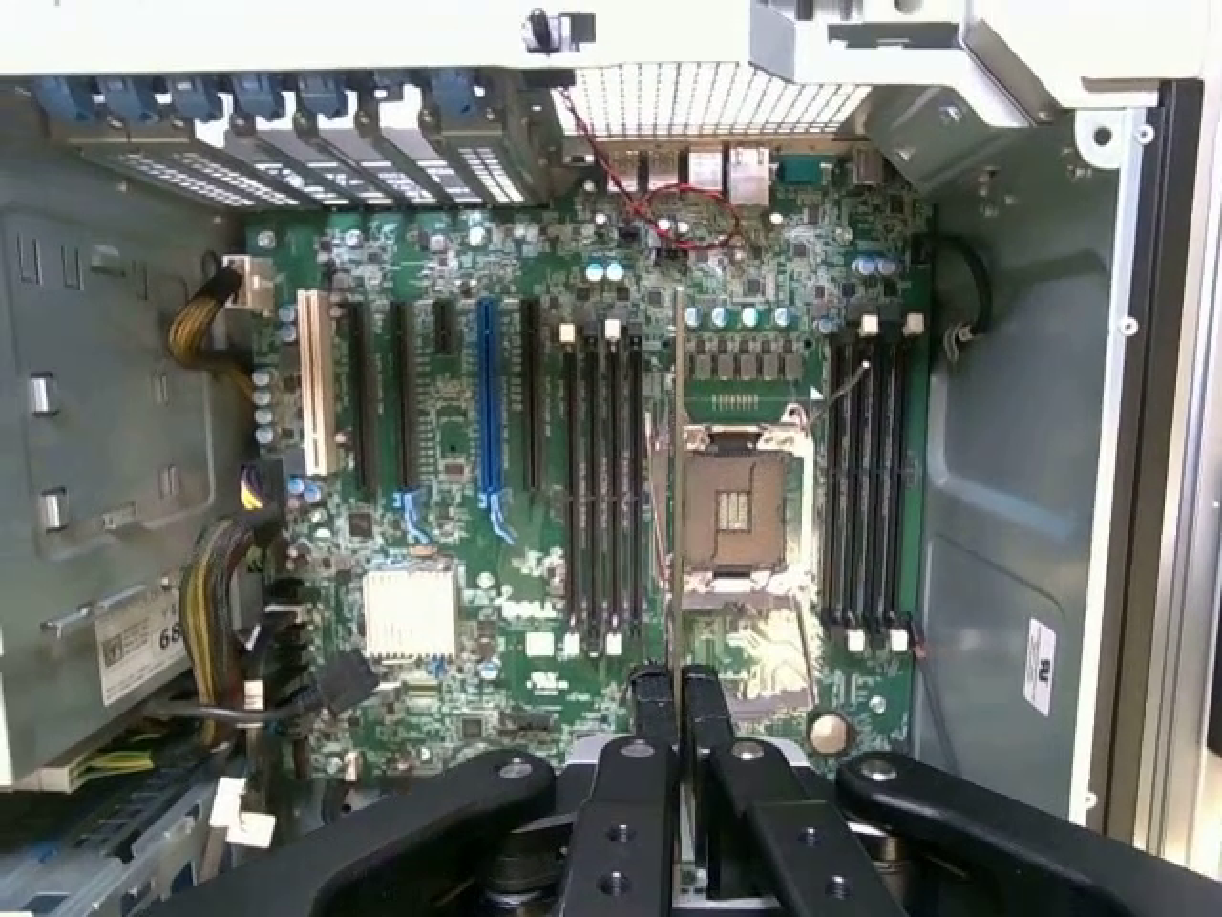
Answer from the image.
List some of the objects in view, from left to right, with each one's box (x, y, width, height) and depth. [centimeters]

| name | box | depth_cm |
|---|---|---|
| black cable connector | [145, 650, 233, 76] | 32.0 |
| yellow black cable bundle | [168, 267, 86, 130] | 29.1 |
| yellow black cable bundle | [179, 514, 77, 231] | 29.5 |
| green motherboard | [246, 157, 684, 619] | 35.6 |
| black memory slot | [346, 302, 32, 195] | 35.2 |
| black memory slot | [390, 302, 30, 189] | 34.8 |
| blue expansion slot | [475, 296, 41, 248] | 35.0 |
| black memory slot | [519, 298, 27, 193] | 35.0 |
| red wire | [559, 88, 184, 164] | 34.2 |
| black memory slot | [563, 344, 25, 288] | 36.7 |
| black memory slot | [582, 325, 25, 330] | 36.3 |
| black memory slot | [607, 340, 23, 290] | 35.8 |
| black memory slot | [626, 331, 21, 307] | 35.3 |
| CPU socket | [680, 405, 135, 204] | 36.1 |
| black memory slot | [821, 344, 23, 281] | 36.2 |
| black memory slot | [831, 346, 24, 277] | 36.2 |
| black memory slot | [844, 348, 25, 277] | 35.0 |
| black memory slot | [855, 346, 29, 283] | 35.2 |
| black memory slot | [871, 344, 30, 277] | 36.0 |
| black memory slot | [880, 346, 27, 273] | 34.8 |

